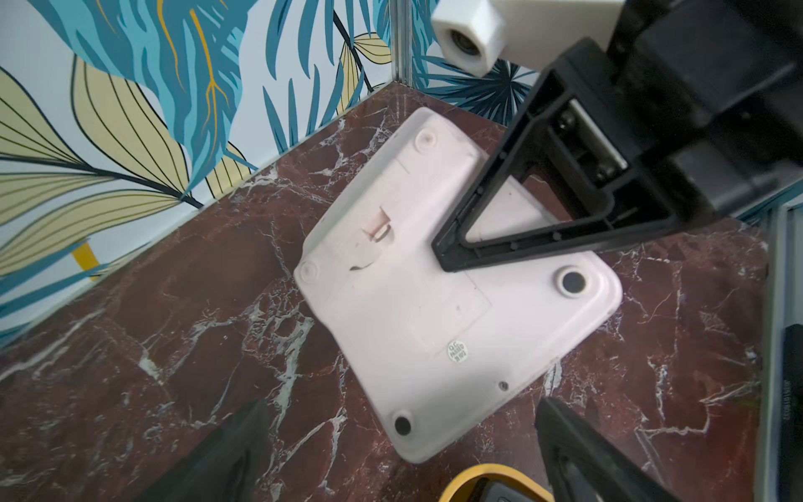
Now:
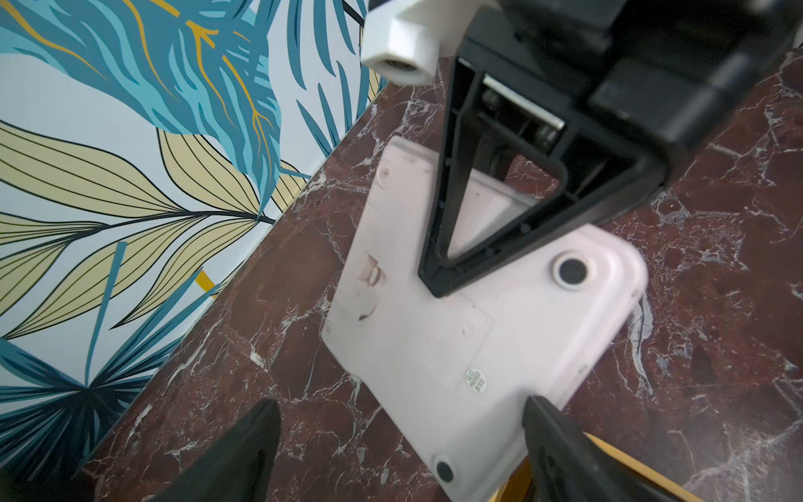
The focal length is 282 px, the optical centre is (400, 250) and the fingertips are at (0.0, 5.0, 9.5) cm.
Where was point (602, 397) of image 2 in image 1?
[520, 436]
